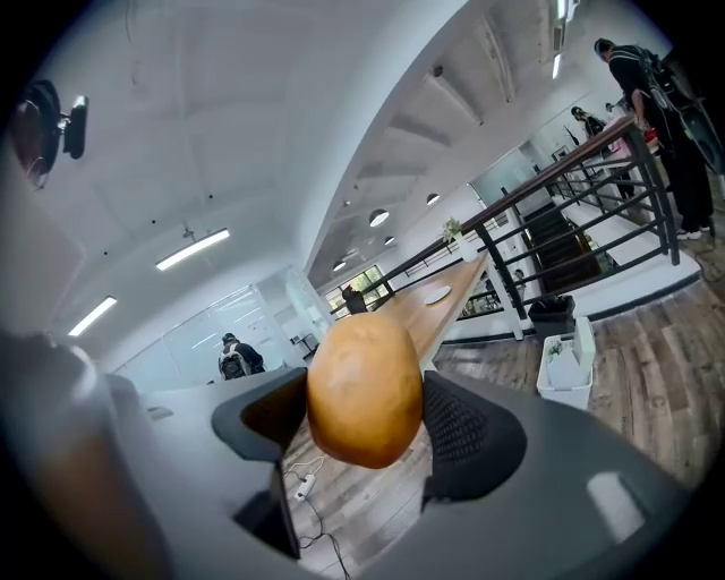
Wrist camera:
Query: distance camera point (367, 417)
A rough figure will do. Spell it out.
Result: Seven centimetres.
Query: How much farther into the scene does point (215, 278) lie than the plate at (436, 296)? A rough figure will do. Spell it out.
Result: Two hundred five centimetres.
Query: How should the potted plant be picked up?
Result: Hold the pot upright, not the leaves.
Query: How far off is point (215, 278) from point (343, 145)? A rough figure will do. Spell it out.
Result: Three hundred forty-six centimetres.
Query: Looking at this photo, what's the depth of point (391, 133)? A rough figure will do. Spell it out.
Result: Two hundred seventy-three centimetres.
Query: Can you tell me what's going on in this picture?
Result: A gripper holds a rounded orange-brown object in a bright room with a wooden table, dark railings, a wood-look floor and a few people in the background.
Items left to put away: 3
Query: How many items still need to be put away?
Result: 3 items
